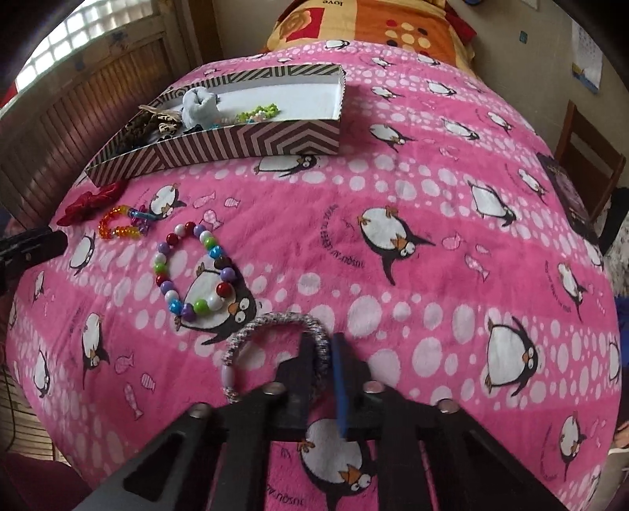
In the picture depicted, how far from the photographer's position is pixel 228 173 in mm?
190

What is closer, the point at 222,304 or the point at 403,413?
the point at 403,413

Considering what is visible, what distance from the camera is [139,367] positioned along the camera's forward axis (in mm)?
116

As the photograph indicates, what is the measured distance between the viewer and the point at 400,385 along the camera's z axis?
0.365 feet

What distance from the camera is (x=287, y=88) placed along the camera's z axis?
0.927ft

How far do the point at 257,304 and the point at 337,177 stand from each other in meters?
0.118

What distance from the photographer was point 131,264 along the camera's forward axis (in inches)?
6.01

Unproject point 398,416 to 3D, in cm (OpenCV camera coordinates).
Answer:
(2.5, 4.2, 6.3)

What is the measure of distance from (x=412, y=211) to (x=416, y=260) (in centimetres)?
4.3

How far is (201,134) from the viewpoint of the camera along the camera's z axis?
0.168 meters

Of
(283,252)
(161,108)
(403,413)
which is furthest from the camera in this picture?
(161,108)

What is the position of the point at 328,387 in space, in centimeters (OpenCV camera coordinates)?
(0.6, 5.4, 11.1)

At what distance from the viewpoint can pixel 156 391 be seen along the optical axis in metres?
0.110

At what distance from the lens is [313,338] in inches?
4.59

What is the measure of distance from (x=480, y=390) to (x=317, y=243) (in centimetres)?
13.6

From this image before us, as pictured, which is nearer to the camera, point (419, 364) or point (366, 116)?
point (419, 364)

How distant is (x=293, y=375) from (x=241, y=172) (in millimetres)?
174

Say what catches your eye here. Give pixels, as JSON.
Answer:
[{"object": "silver sparkly bracelet", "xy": [271, 322]}, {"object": "dark book", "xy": [566, 193]}]
